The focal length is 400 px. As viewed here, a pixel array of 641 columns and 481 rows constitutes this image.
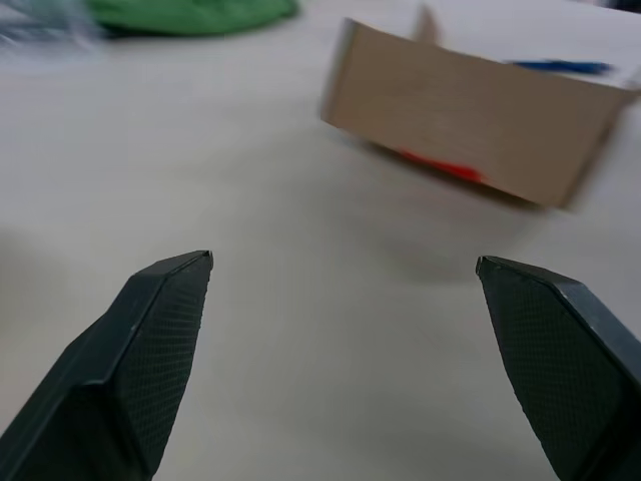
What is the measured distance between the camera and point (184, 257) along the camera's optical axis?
99 millimetres

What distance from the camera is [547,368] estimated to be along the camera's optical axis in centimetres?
7.3

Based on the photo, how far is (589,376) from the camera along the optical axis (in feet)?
0.206

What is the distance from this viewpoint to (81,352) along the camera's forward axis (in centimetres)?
5.9

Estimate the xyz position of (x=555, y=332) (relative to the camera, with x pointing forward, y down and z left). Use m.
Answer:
(0.070, 0.016, -0.042)

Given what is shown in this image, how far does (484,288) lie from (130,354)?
0.274 ft

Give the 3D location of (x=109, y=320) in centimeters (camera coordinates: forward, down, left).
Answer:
(6.4, 1.3, 3.5)

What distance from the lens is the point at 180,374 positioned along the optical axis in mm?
81

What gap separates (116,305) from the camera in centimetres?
6.8

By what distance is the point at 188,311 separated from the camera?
86 mm

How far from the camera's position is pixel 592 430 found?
0.062 metres

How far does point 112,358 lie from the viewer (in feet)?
0.189

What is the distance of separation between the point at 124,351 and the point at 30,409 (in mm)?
14

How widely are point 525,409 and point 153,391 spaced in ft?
0.237

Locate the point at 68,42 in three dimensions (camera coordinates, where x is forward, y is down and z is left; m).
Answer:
(0.413, -0.212, 0.268)
